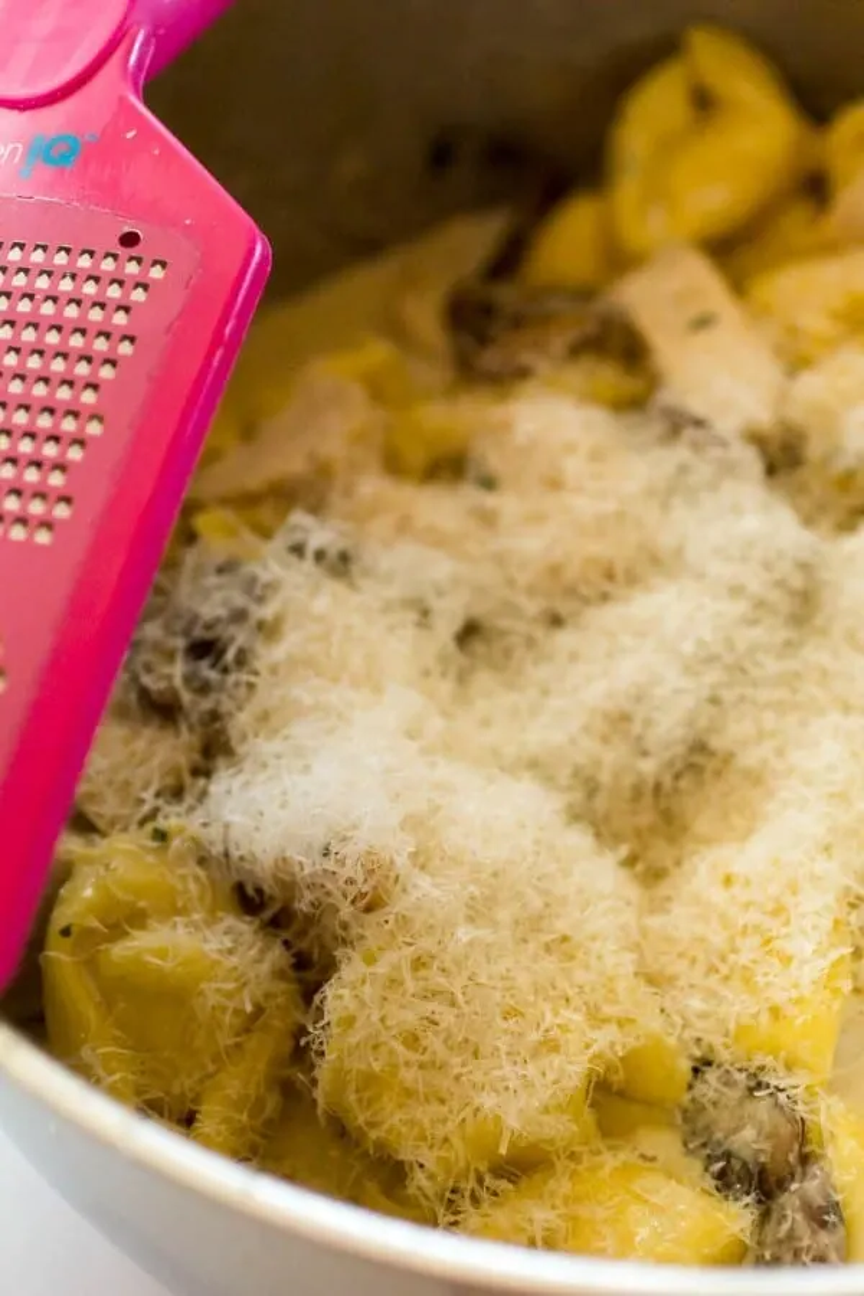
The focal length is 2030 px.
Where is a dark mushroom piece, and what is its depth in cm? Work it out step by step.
Pixel: (199, 647)
Opposite edges: (176, 722), (226, 559)
Span in the image = √((226 − 176)² + (722 − 559)²) = 170 px
True span ≈ 2.6 cm
Distance = focal length × true span ÷ span in the image = 2030 × 2.6 ÷ 170 = 31.0 cm
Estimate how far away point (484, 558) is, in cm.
32.8
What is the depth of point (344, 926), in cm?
27.1
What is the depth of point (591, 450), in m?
0.34
